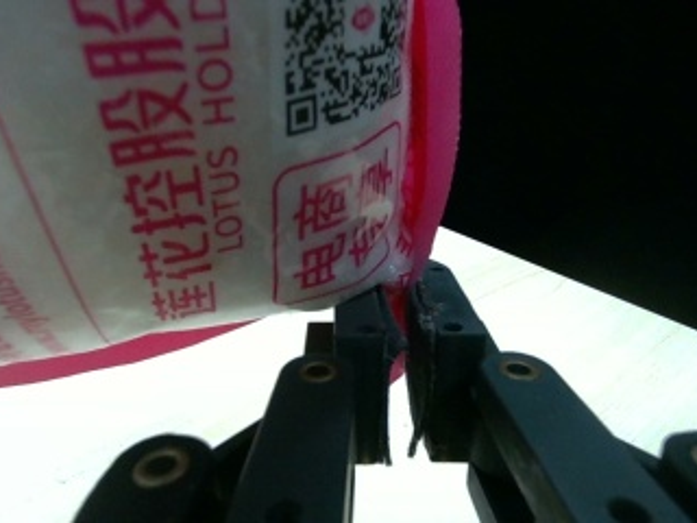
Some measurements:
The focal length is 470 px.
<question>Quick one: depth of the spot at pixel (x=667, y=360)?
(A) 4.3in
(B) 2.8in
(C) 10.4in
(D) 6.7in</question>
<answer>C</answer>
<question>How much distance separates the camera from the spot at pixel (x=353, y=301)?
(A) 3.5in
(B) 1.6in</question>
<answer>A</answer>
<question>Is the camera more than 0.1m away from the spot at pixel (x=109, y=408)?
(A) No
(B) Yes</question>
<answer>B</answer>
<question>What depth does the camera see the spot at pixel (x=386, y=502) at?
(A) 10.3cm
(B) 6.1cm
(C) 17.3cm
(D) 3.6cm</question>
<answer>C</answer>
